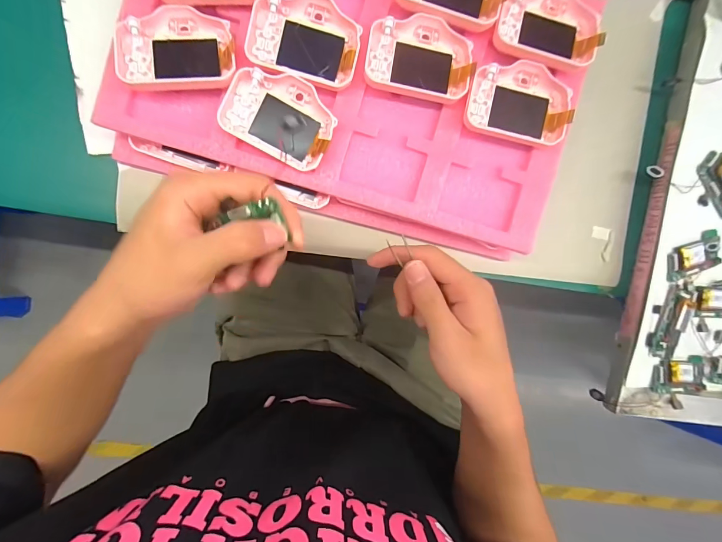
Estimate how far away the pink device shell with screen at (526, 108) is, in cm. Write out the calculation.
Edges: (465, 111), (575, 111)
Real size ~ 9.1 cm
Size in pixels = 575 - 465 = 110 px
Focal length ~ 360 px
Depth = focal length * real size / size in pixels = 360 * 9.1 / 110 = 29.8 cm
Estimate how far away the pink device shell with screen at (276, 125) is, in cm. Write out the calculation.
Edges: (228, 87), (332, 139)
Real size ~ 9.1 cm
Size in pixels = sqrt((332 - 228)**2 + (139 - 87)**2) = 116 px
Depth = focal length * real size / size in pixels = 360 * 9.1 / 116 = 28.2 cm
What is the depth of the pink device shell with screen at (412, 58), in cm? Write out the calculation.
Edges: (364, 62), (473, 62)
Real size ~ 8.7 cm
Size in pixels = 473 - 364 = 109 px
Depth = focal length * real size / size in pixels = 360 * 8.7 / 109 = 28.7 cm
